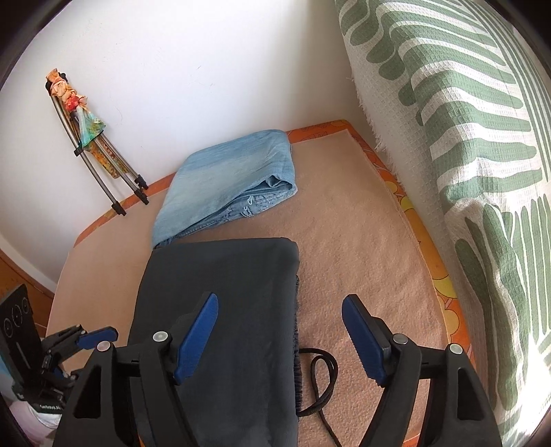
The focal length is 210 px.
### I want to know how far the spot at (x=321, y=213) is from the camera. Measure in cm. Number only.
30.1

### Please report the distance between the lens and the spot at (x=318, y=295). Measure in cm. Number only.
23.1

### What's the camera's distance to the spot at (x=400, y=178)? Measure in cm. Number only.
29.2

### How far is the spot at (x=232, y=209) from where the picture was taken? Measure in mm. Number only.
288

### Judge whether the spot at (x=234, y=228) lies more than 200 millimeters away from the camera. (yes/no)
yes

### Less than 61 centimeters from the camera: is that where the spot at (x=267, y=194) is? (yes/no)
yes

